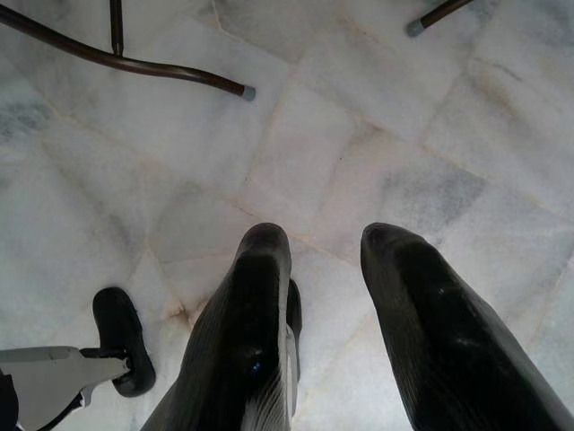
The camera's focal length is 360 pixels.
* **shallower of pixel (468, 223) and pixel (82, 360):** Pixel (82, 360).
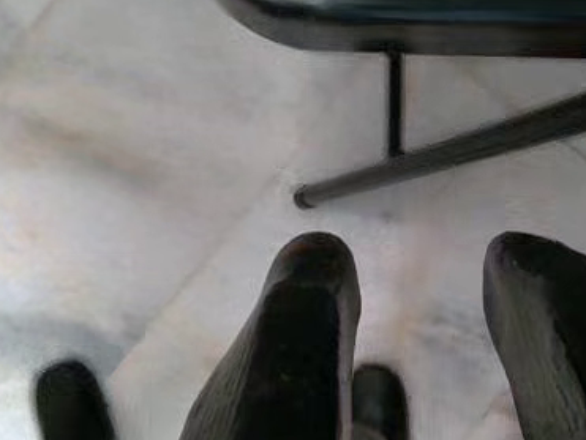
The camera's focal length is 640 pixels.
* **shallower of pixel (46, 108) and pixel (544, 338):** Pixel (544, 338).
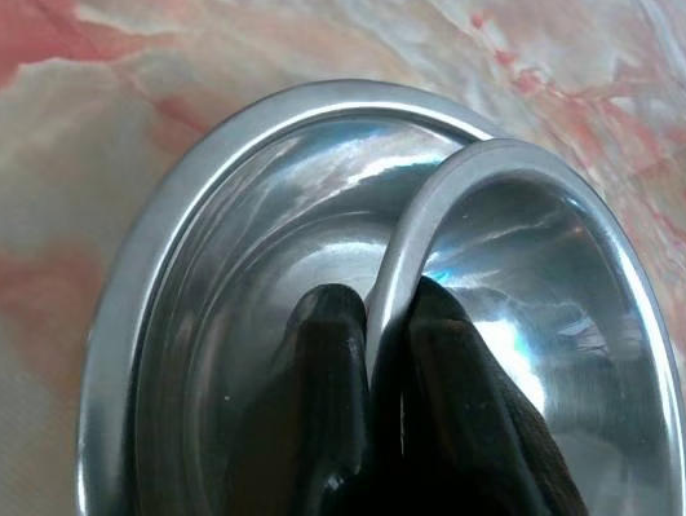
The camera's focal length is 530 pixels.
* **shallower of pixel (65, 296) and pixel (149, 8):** Pixel (65, 296).
